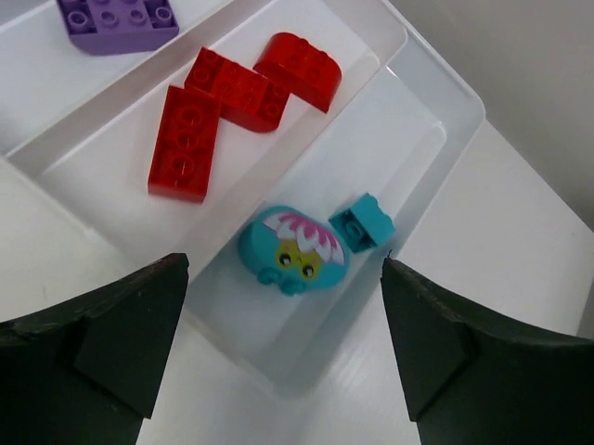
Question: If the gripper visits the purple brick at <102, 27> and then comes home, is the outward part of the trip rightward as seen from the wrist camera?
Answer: No.

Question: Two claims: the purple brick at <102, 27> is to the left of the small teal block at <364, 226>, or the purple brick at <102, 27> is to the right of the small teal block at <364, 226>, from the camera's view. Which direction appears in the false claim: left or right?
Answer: Right.

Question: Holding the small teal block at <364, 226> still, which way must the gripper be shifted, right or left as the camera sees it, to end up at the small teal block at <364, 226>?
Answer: Right.

